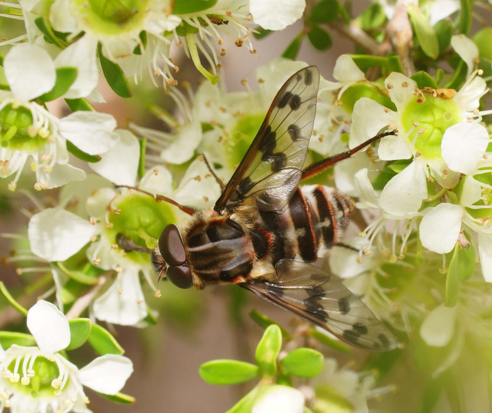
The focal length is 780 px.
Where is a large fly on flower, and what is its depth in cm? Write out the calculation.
Position in the image: (276, 227)
Edges: (280, 89), (292, 311)
Size in pixels = √((292 − 280)² + (311 − 89)²) = 222 px
Actual size ≈ 1.4 cm
Depth = focal length × actual size / size in pixels = 780 × 1.4 / 222 = 4.9 cm
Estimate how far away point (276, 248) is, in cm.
5.0
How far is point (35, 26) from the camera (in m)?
0.043
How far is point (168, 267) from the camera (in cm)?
4.9
